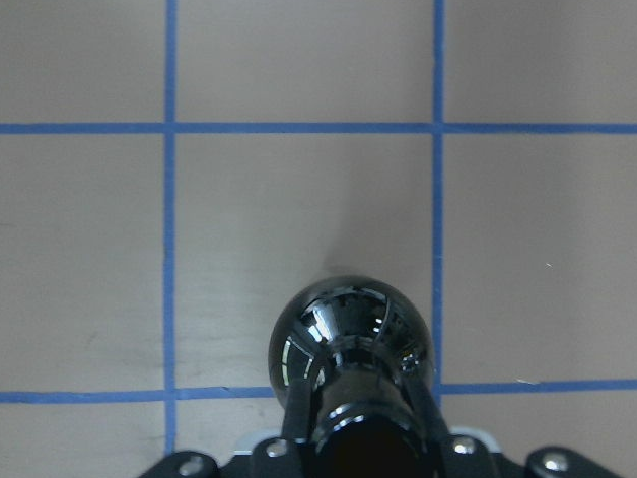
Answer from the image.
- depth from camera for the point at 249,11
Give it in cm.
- 41.7 centimeters
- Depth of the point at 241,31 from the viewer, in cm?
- 41.7 centimeters
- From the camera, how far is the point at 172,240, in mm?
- 419 millimeters
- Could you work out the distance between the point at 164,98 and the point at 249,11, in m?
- 0.108 meters
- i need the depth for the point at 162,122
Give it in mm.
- 417 millimeters
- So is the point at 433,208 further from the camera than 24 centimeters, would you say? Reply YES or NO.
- YES
